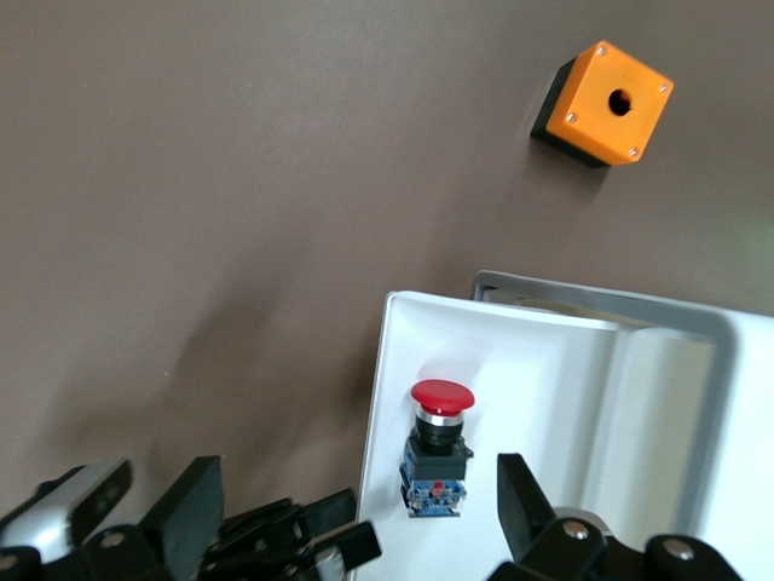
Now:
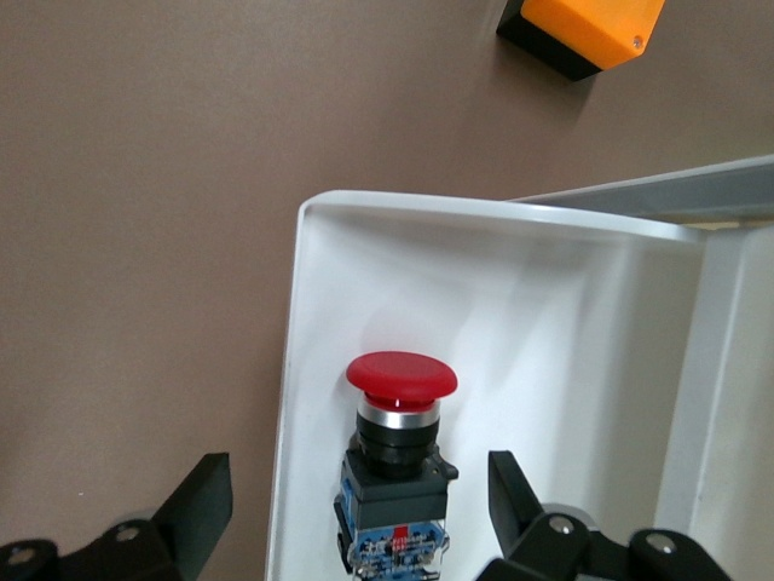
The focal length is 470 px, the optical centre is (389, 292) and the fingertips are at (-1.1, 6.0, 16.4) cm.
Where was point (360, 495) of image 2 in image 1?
[415, 461]
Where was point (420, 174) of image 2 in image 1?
[468, 241]
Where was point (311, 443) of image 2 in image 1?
[388, 431]
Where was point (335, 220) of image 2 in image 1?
[410, 304]
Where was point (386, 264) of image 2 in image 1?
[438, 328]
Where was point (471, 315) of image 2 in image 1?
[489, 358]
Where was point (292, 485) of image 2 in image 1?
[375, 454]
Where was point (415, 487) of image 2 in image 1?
[447, 459]
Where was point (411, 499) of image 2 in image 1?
[445, 466]
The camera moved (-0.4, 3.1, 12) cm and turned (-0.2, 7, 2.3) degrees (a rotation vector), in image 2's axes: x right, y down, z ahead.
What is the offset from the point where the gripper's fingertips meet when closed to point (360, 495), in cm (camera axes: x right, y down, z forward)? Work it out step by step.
In image 1: (415, 461)
Lens distortion: small
With the camera's turn undone = (415, 461) rotated by (0.2, -7, -2.3) degrees = (364, 459)
Parallax in y = 459 − 495 = -36 px
Pixels from centre = 459 − 292 = 167 px
Depth = (focal length × move down − pixels from centre × move ahead) ÷ parallax = (470 × 3.1 − 167 × 12) ÷ (-36) = (1457 − 2004) ÷ (-36) = -547 ÷ (-36) = 15.2 cm
Right of the camera = (x − centre x) × depth ÷ focal length = (360 − 389) × 15.2 ÷ 470 = -0.9 cm
Down from the camera = (y − centre y) × depth ÷ focal length = (495 − 292) × 15.2 ÷ 470 = 6.6 cm
From the fingertips = (right, down, depth) − fingertips = (-0.9, 6.6, 15.2) − (-1.1, 6.0, 16.4) = (0.2, 0.6, -1.2) cm
Between the fingers? yes
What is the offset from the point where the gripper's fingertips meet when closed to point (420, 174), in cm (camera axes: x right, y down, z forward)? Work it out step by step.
In image 1: (468, 241)
Lens distortion: small
With the camera's turn undone = (468, 241) rotated by (0.2, -7, -2.3) degrees = (408, 238)
Parallax in y = 238 − 174 = 64 px
Pixels from centre = 238 − 292 = -54 px
Depth = (focal length × move down − pixels from centre × move ahead) ÷ parallax = (470 × 3.1 − (-54) × 12) ÷ 64 = (1457 − (-648)) ÷ 64 = 2105 ÷ 64 = 32.9 cm
Right of the camera = (x − centre x) × depth ÷ focal length = (420 − 389) × 32.9 ÷ 470 = 2.2 cm
Down from the camera = (y − centre y) × depth ÷ focal length = (174 − 292) × 32.9 ÷ 470 = -8.3 cm
From the fingertips = (right, down, depth) − fingertips = (2.2, -8.3, 32.9) − (-1.1, 6.0, 16.4) = (3.3, -14.3, 16.5) cm
Between the fingers? no
